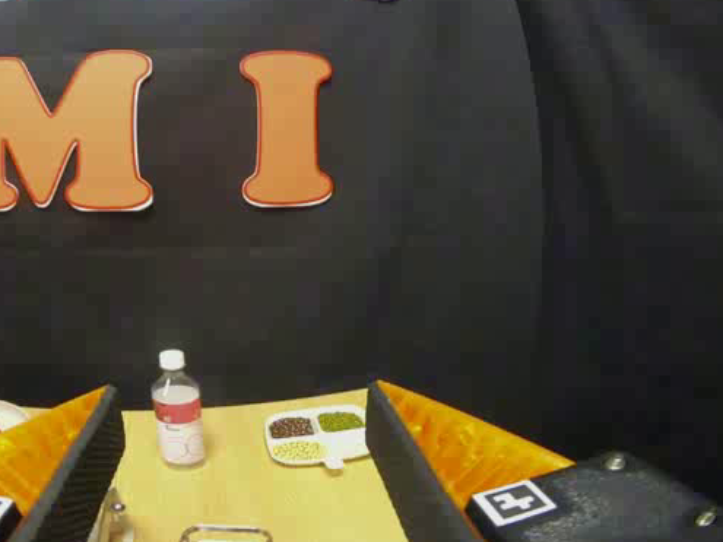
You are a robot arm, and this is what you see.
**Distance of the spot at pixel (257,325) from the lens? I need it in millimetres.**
771 millimetres

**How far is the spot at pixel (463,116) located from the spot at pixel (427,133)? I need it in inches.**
3.3 inches

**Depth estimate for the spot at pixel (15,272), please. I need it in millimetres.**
622 millimetres

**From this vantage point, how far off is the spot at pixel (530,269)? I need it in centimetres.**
91.1 centimetres

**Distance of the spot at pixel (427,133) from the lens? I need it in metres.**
0.824 metres

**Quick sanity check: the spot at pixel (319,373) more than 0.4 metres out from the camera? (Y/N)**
Y

